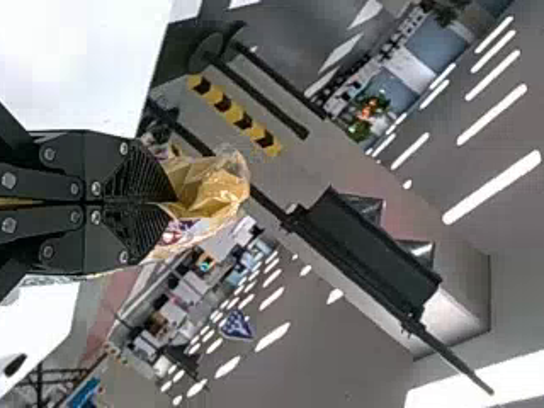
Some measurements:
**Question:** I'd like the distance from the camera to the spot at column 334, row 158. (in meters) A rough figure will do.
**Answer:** ~2.79 meters

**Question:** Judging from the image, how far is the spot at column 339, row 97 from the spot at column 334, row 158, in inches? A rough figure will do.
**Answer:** ~278 inches

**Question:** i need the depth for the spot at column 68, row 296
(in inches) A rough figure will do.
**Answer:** ~49 inches

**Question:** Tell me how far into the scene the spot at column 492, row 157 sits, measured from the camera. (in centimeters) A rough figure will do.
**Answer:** ~446 centimeters

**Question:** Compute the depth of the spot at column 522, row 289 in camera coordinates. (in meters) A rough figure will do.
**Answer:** ~2.44 meters

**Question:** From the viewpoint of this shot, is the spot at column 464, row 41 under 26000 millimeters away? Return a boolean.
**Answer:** true

